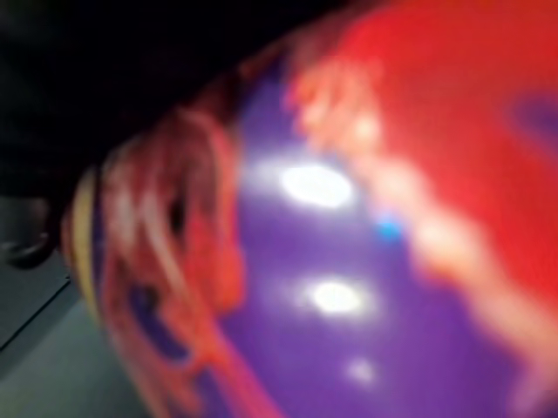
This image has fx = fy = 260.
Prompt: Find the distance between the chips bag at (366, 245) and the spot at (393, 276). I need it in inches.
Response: Somewhere around 0.2 in.

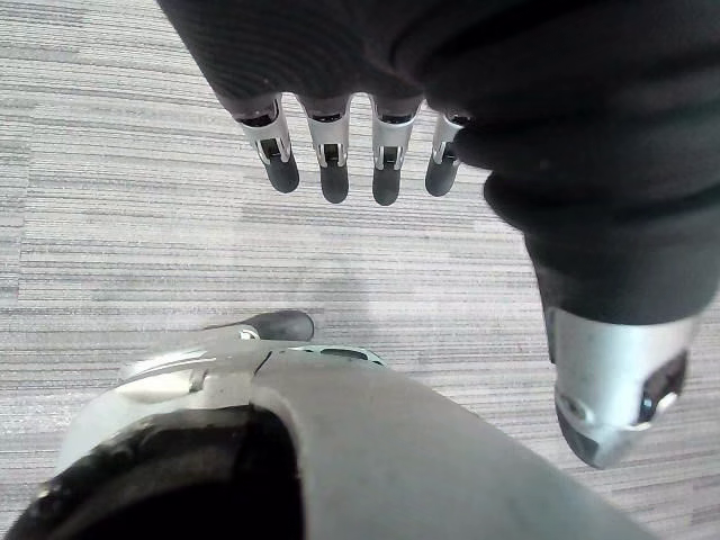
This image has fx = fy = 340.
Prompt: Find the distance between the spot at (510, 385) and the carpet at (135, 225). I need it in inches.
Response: Somewhere around 27.7 in.

